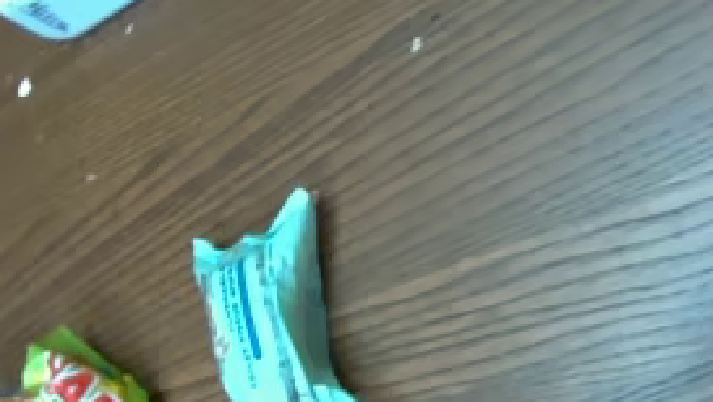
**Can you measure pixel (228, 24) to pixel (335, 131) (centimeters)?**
approx. 9.4 cm

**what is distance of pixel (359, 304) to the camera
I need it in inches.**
approx. 16.0 in

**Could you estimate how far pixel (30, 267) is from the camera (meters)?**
approx. 0.520 m

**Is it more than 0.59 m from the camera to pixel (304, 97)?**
nope

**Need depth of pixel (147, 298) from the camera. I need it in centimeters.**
approx. 47.2 cm

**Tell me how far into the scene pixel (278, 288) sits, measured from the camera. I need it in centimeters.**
approx. 37.8 cm

